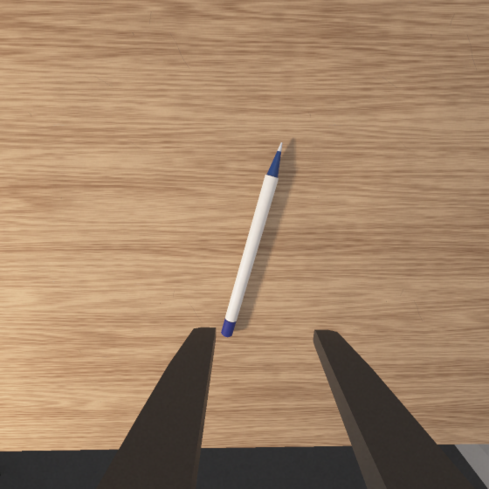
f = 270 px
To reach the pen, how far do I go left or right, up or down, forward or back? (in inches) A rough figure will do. The move is 0 inches left, 0 inches up and 4 inches forward.
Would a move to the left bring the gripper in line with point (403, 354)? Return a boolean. False
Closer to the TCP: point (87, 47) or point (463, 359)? That's point (87, 47).
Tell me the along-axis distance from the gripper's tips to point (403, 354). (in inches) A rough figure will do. Roughly 4 inches.
